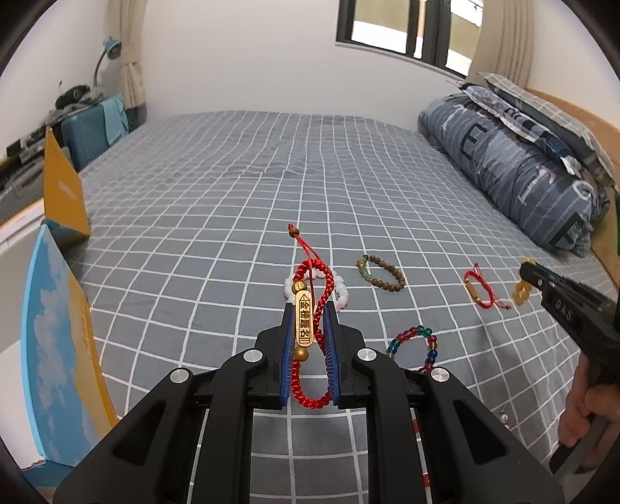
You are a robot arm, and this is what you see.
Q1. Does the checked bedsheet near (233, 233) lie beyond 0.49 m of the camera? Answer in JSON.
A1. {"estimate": false}

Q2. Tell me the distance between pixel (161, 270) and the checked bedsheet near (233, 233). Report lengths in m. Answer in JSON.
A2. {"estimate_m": 0.123}

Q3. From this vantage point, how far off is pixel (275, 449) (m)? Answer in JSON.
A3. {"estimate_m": 0.138}

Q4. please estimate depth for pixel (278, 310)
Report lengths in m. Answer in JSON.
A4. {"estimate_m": 0.244}

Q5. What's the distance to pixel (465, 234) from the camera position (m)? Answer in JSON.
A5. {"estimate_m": 0.420}

